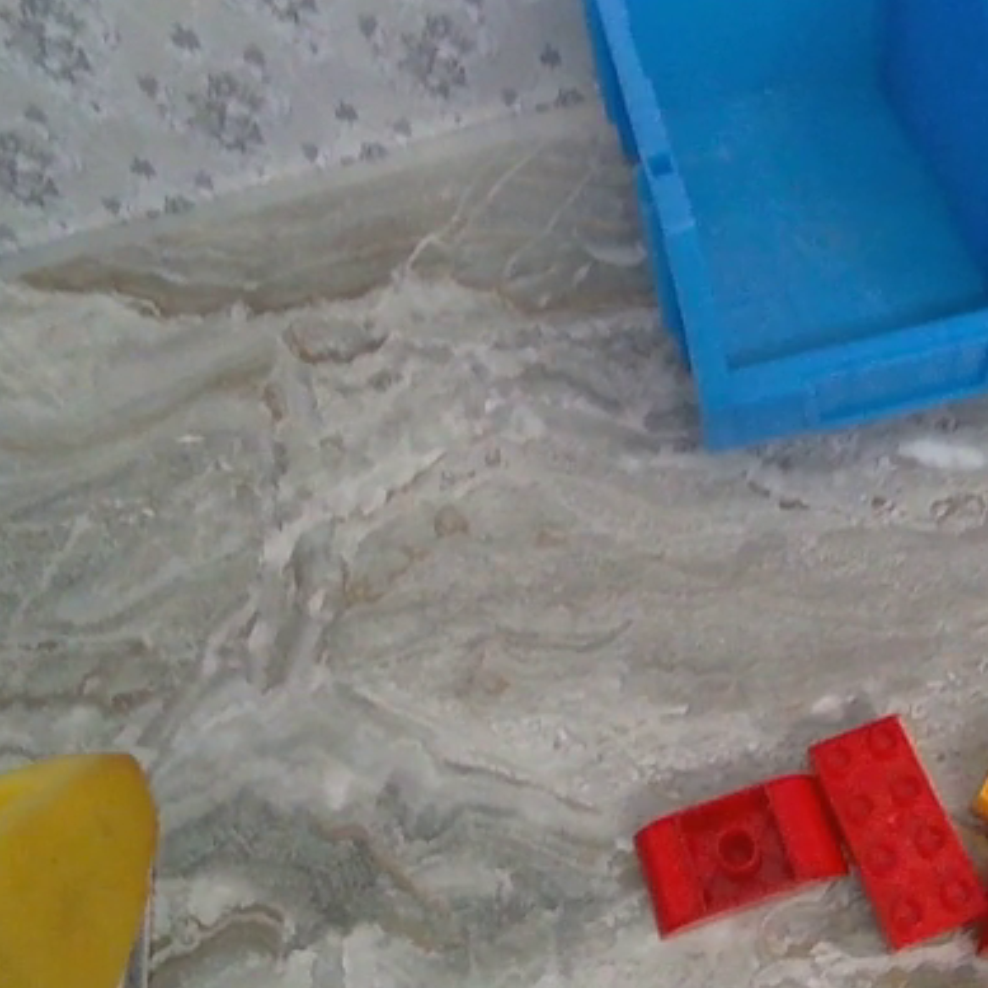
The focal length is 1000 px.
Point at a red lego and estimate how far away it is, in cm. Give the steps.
Location: (925, 887)
Edge pixels: (848, 852), (944, 811)
Size in the image = sqrt((944 - 848)^2 + (852 - 811)^2) = 104 px
Actual size ≈ 3.2 cm
Depth = focal length * actual size / size in the image = 1000 * 3.2 / 104 = 30.8 cm
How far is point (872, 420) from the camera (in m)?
0.409
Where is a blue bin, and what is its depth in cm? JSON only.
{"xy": [986, 105], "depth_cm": 39.8}
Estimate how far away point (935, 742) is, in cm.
33.7
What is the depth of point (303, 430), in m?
0.448
